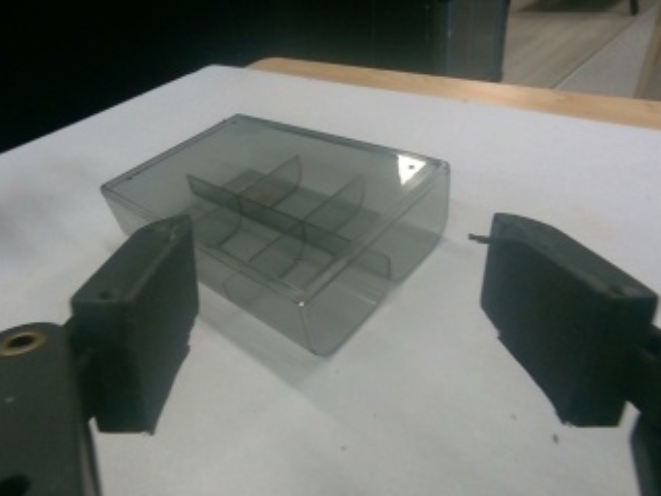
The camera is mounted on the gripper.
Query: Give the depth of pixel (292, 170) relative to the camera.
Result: 0.329 meters
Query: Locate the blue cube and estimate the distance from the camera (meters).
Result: blue cube not found
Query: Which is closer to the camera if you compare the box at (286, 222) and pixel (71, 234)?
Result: the box at (286, 222)
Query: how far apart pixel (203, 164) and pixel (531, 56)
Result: 2.573 meters
